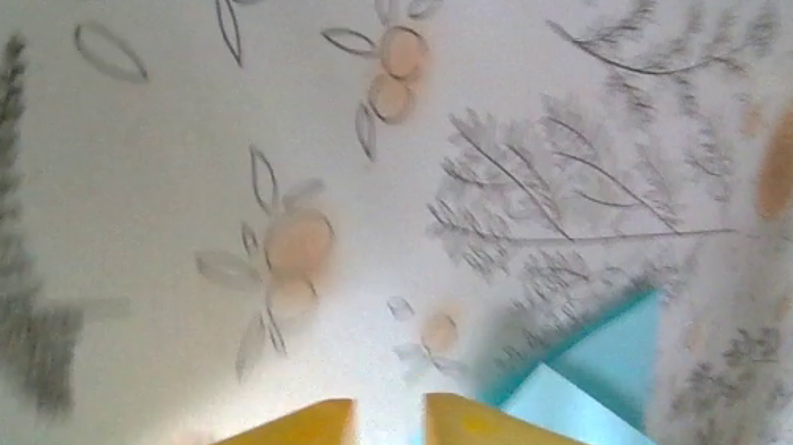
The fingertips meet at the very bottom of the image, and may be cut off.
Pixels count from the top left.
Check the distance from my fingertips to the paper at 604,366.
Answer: 102 millimetres
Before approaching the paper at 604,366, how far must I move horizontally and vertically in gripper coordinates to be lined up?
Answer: right by 62 millimetres / down by 47 millimetres
